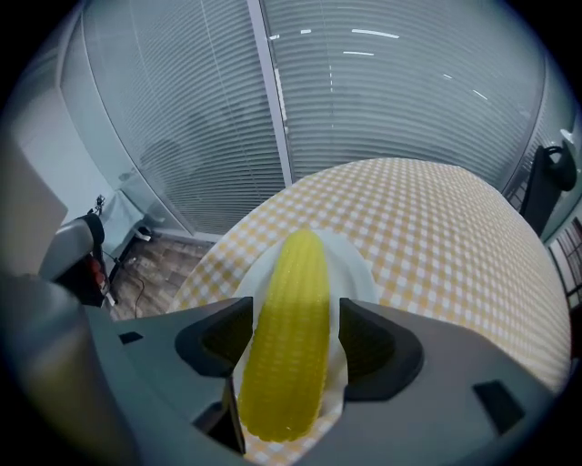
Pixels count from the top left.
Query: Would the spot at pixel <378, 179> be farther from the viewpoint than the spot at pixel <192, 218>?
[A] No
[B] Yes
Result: A
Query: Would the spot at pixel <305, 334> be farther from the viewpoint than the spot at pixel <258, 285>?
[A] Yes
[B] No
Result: B
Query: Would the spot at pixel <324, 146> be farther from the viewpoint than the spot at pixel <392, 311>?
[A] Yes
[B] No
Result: A
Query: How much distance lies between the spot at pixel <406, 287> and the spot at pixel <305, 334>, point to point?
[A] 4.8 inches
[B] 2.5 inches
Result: A
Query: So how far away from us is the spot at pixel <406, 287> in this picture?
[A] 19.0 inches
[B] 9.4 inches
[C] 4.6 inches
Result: C
